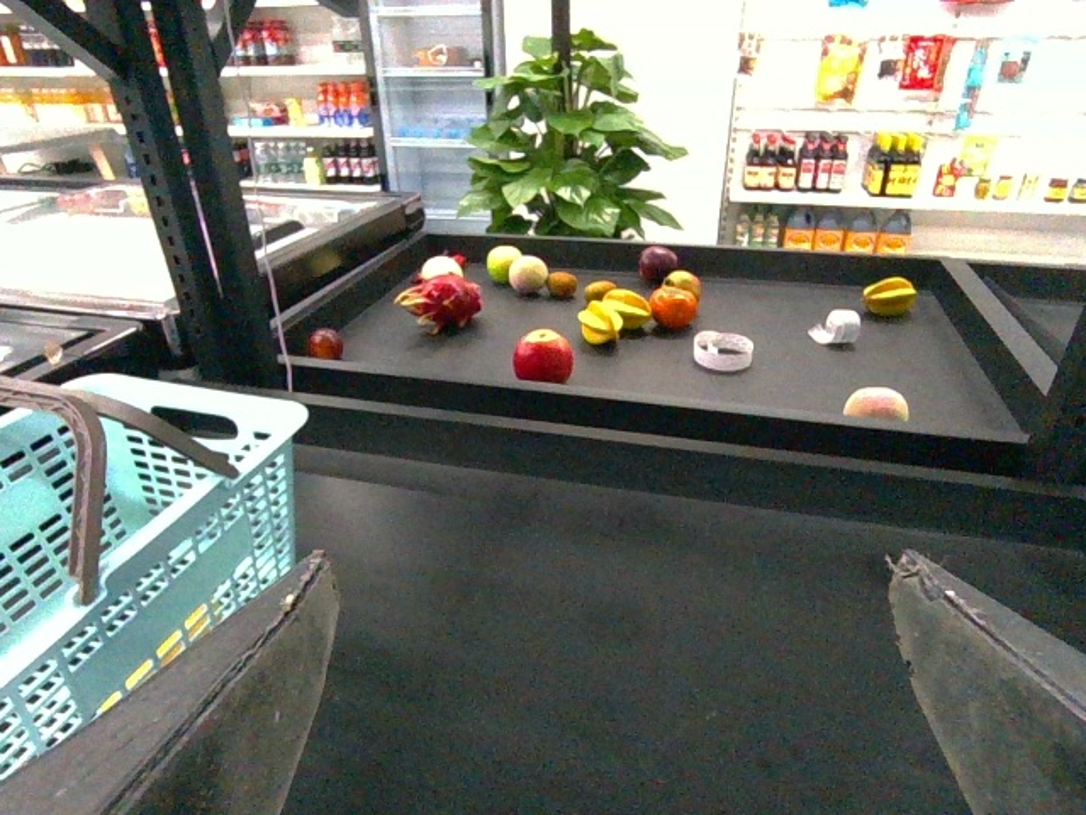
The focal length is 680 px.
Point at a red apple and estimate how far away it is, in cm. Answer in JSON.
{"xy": [543, 354], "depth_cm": 105.9}
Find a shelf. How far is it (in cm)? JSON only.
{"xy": [766, 381], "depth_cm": 108.6}
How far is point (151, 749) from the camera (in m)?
0.063
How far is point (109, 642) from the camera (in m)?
0.414
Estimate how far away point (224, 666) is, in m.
0.074
